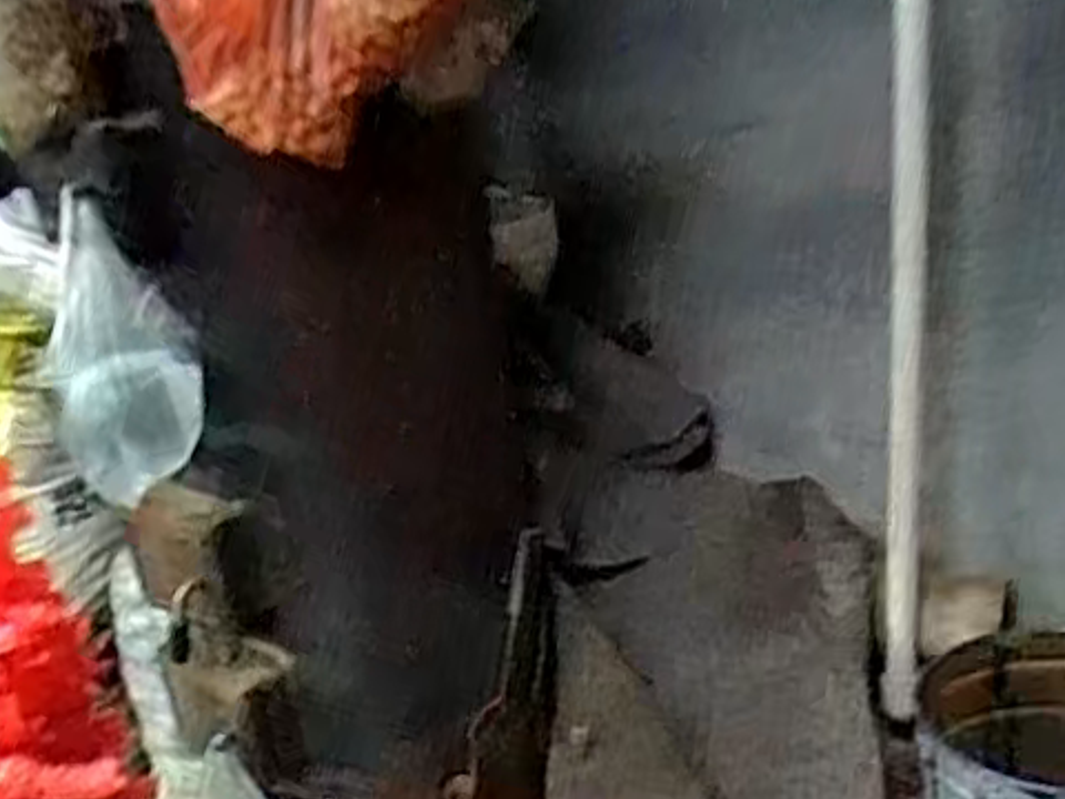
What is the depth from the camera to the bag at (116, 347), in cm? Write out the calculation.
Opposite edges: (99, 206), (99, 498)
Actual span parallel to the image plane ≈ 26.1 cm
Span in pixels = 498 - 206 = 292 px
Focal length ≈ 1270 px
Distance from the camera = focal length · actual span / span in pixels = 1270 · 26.1 / 292 = 113.5 cm
